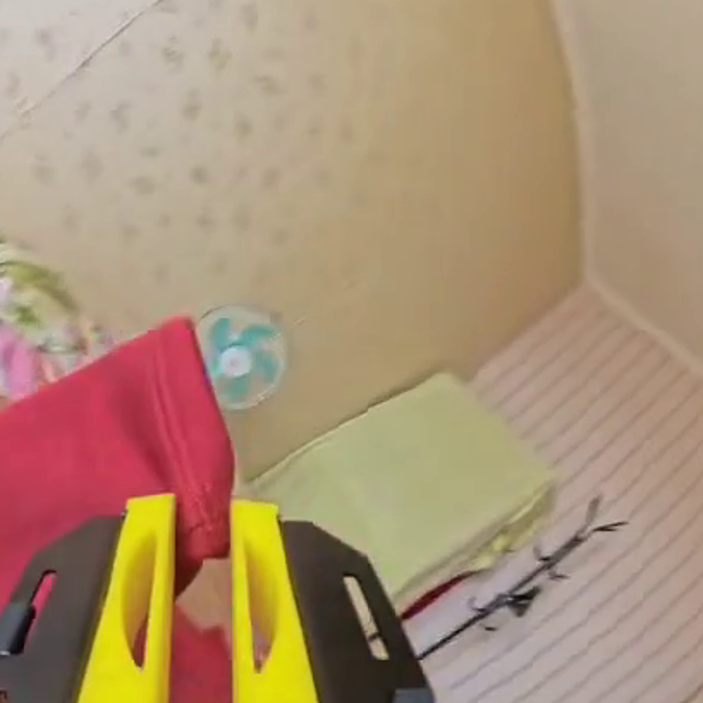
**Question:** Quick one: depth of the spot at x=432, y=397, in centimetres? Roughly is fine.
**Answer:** 277 cm

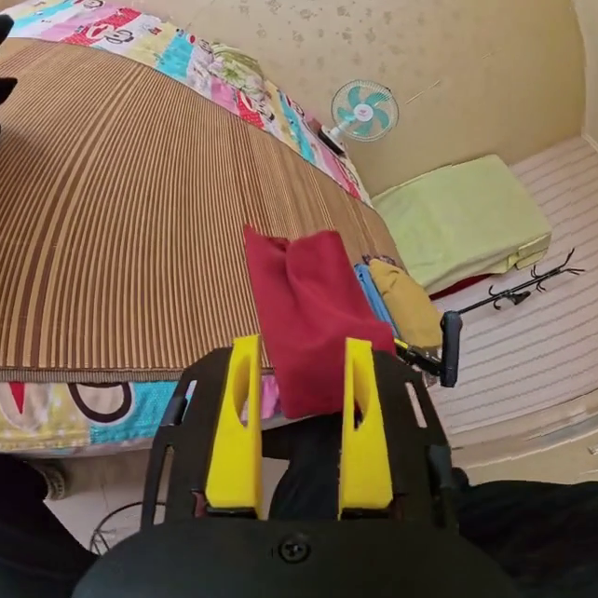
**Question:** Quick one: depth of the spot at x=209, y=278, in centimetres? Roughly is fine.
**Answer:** 40 cm

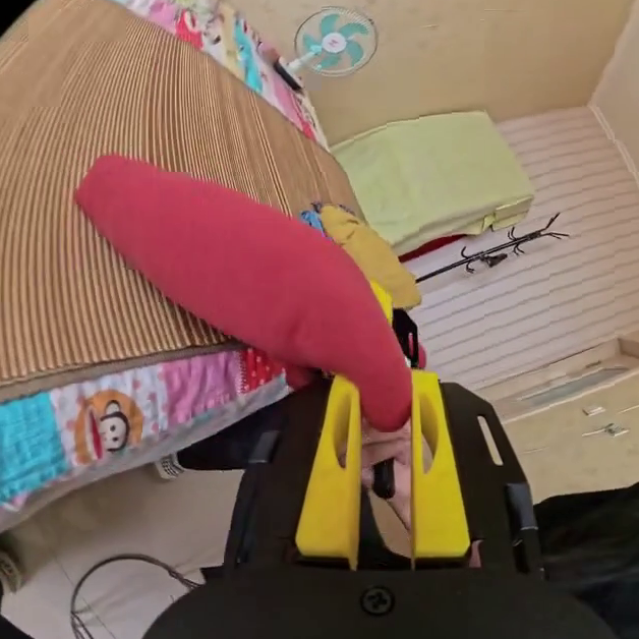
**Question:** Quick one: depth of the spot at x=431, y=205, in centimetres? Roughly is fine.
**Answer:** 195 cm

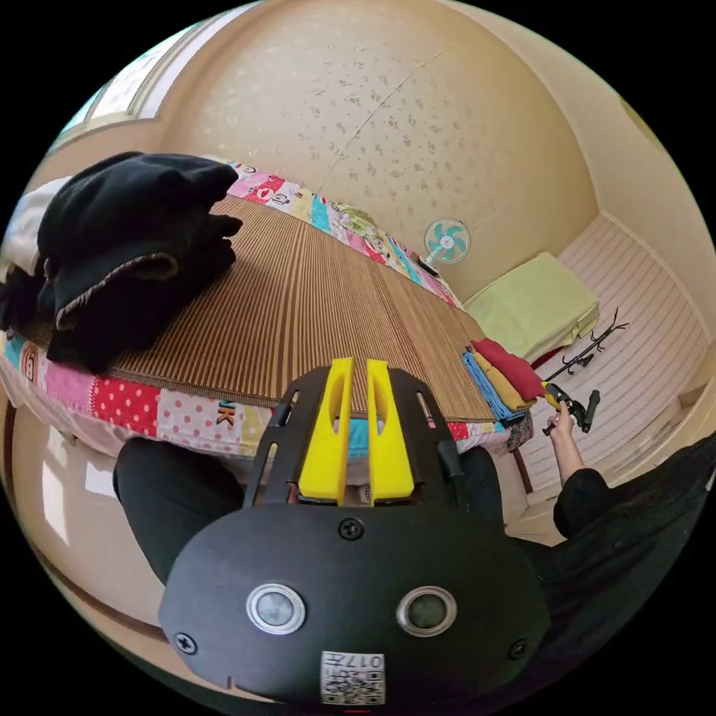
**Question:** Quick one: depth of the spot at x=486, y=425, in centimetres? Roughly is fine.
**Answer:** 67 cm

